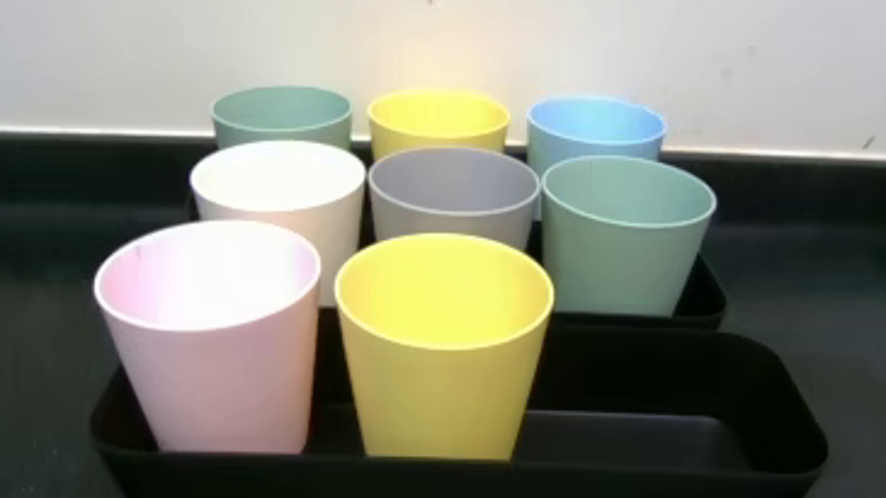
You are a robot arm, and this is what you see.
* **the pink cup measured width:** 0.065m
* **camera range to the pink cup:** 0.248m
